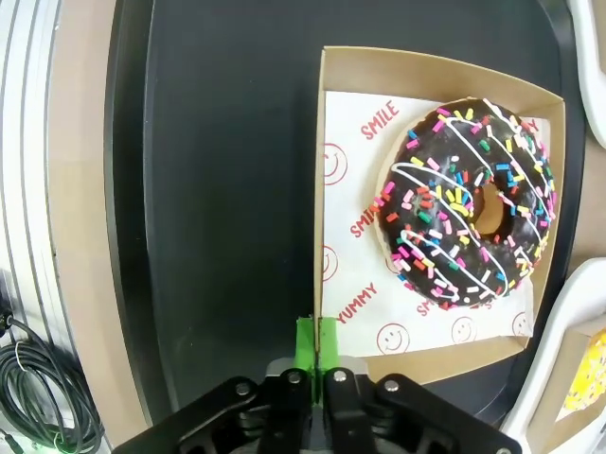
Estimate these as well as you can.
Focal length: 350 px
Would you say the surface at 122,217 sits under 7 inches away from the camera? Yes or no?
yes

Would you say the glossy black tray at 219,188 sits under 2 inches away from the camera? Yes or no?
no

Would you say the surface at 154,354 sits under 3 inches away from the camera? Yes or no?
no

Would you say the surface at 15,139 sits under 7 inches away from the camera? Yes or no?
no

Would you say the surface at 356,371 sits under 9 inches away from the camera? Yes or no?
yes

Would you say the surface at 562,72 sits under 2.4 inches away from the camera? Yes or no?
no

